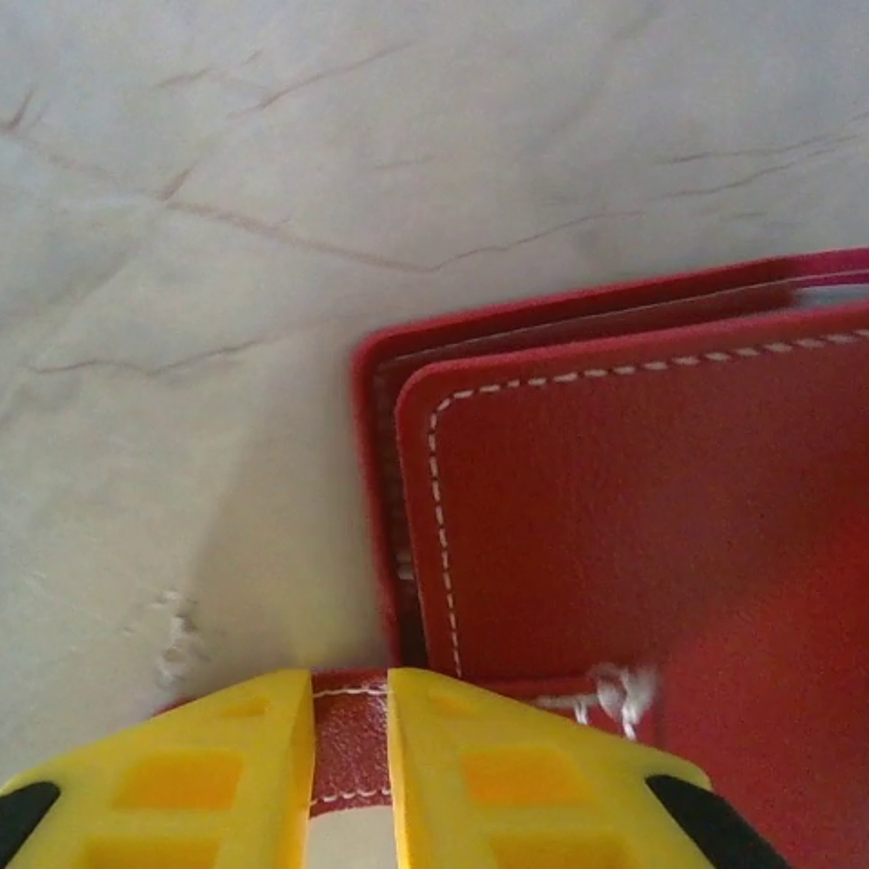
Q1. To center the gripper's aim on the wallet, which vertical direction in the camera picture?
a: up
b: down
A1. a: up

Q2. Need depth of the wallet from the camera.
a: 3.1 inches
b: 1.4 inches
A2. a: 3.1 inches

